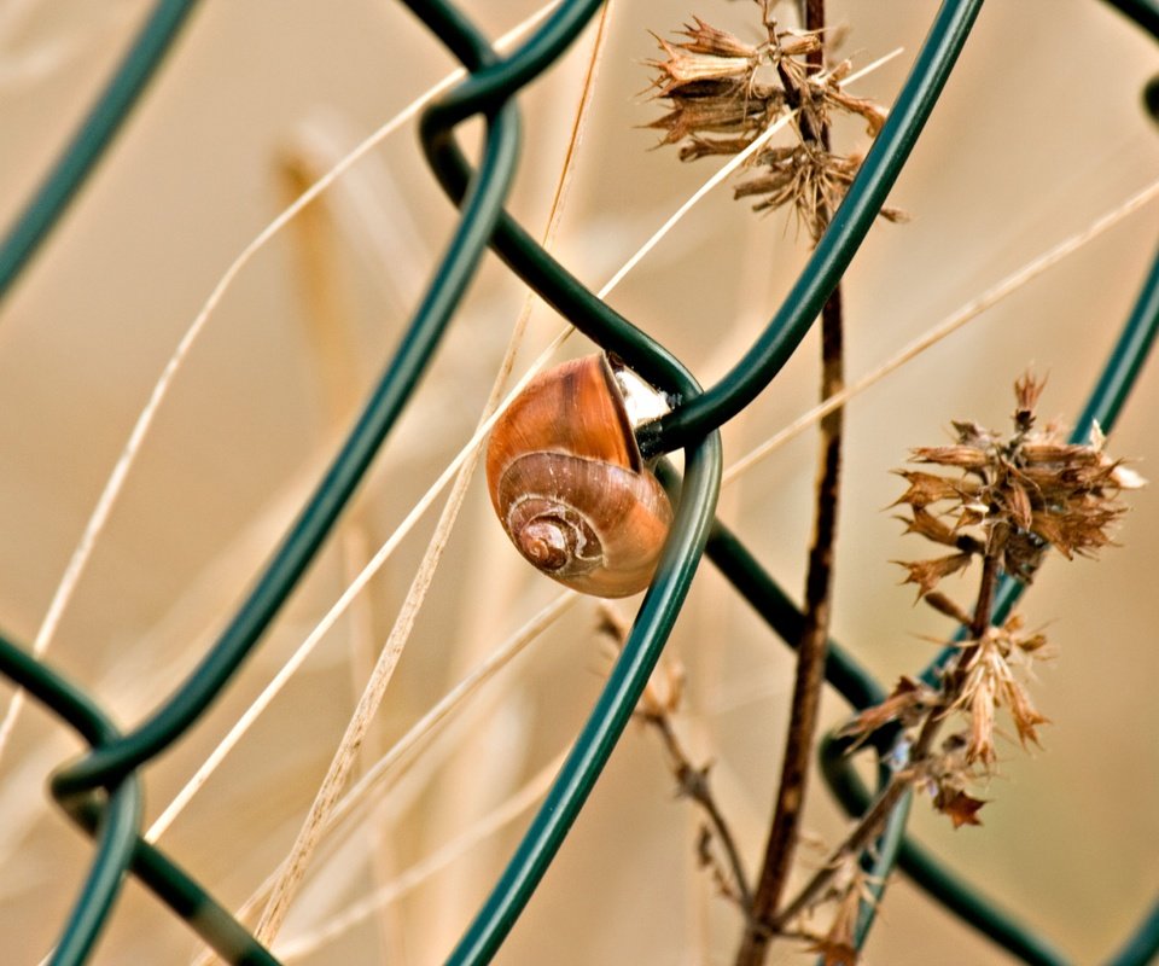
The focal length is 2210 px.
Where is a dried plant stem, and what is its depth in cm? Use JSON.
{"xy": [915, 756], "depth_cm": 20.2}
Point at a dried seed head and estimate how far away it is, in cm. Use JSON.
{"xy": [751, 104], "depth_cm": 18.6}
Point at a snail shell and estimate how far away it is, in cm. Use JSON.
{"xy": [578, 481], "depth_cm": 19.1}
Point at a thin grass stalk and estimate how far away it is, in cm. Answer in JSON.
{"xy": [423, 572], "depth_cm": 17.7}
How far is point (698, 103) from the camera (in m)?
0.187
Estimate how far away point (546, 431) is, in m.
0.192
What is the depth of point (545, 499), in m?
0.192
